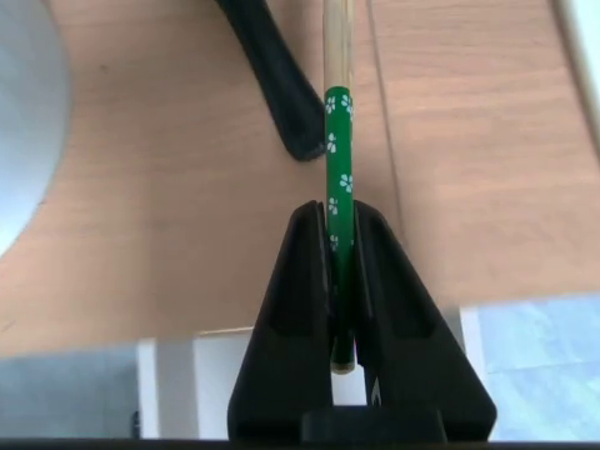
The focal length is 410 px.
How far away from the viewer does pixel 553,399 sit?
85.7 centimeters.

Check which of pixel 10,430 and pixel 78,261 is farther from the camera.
Pixel 10,430.

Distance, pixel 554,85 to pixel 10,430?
118.0 centimeters.

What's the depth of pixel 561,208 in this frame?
17.1 centimeters.

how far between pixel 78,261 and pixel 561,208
20.7 centimeters.

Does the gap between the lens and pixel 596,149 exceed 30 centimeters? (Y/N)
N.

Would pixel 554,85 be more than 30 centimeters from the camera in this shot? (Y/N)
N.

